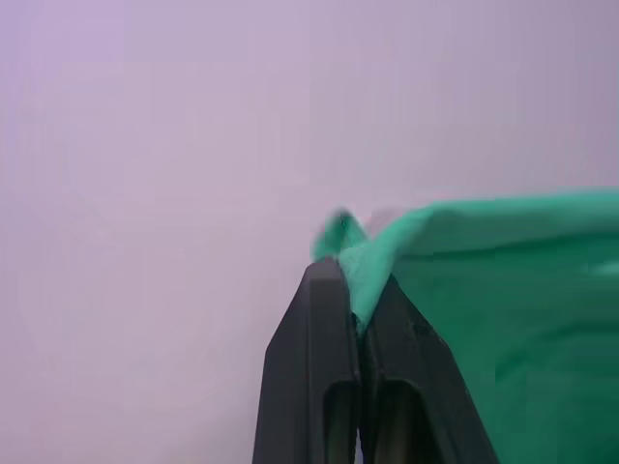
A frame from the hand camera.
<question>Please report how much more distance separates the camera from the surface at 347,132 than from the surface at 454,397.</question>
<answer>18.8 cm</answer>
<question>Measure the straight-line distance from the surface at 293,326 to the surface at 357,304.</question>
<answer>1.3 cm</answer>
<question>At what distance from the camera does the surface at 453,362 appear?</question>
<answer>6.5 cm</answer>
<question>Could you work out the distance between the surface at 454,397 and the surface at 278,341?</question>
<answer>3.0 cm</answer>
